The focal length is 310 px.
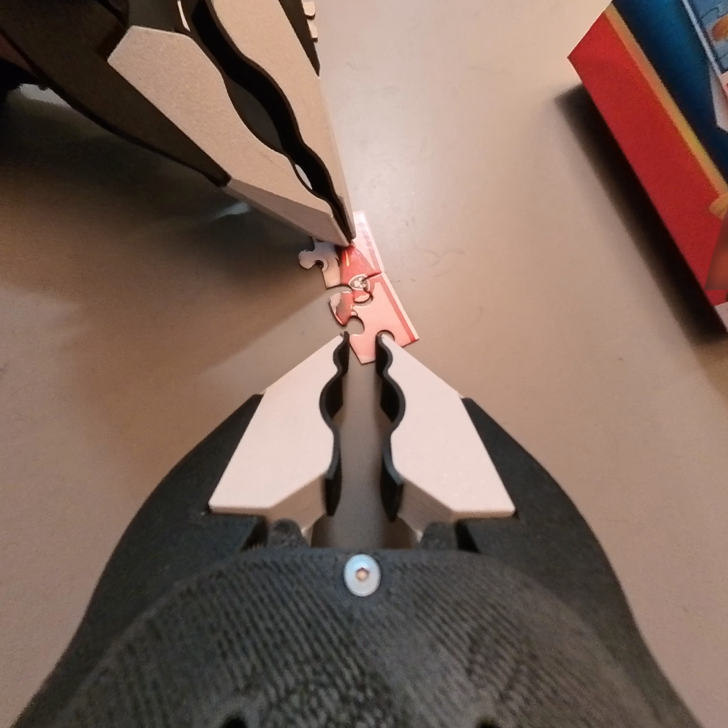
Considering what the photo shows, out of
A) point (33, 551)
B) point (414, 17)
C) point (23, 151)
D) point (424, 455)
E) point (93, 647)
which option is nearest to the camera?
point (93, 647)

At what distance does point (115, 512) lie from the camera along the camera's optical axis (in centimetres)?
13.8

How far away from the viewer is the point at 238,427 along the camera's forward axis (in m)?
0.08

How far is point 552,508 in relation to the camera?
64 mm

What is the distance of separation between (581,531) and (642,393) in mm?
134

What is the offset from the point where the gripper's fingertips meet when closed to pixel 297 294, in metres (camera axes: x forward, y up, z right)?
(0.009, 0.023, -0.035)

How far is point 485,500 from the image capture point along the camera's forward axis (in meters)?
0.07

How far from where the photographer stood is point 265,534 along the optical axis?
62 mm

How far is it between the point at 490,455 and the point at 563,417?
9.9 centimetres

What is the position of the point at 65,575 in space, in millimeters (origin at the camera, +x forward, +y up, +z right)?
(132, -91, -130)

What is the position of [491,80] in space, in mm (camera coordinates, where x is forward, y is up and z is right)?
(193, 179, 81)

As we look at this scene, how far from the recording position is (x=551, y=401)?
5.94 inches

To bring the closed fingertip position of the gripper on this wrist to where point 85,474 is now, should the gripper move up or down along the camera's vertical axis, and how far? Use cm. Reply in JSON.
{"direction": "down", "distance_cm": 6.6}

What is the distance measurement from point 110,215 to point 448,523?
0.22 meters

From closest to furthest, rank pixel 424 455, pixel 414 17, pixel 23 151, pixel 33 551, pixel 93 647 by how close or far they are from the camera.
1. pixel 93 647
2. pixel 424 455
3. pixel 33 551
4. pixel 23 151
5. pixel 414 17

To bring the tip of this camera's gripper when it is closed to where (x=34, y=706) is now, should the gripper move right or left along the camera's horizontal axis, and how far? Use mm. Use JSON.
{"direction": "left", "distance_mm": 44}

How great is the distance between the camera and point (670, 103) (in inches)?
5.69

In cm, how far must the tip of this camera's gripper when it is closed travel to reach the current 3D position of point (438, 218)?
8.2

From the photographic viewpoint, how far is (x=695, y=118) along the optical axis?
139mm

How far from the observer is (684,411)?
150 mm

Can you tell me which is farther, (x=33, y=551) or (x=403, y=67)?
(x=403, y=67)

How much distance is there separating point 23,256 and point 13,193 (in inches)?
1.61

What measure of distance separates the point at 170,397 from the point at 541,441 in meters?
0.18

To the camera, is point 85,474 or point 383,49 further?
point 383,49

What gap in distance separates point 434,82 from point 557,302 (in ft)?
0.52

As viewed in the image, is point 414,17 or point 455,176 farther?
point 414,17

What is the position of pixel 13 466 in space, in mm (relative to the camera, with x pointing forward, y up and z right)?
(141, -48, -163)
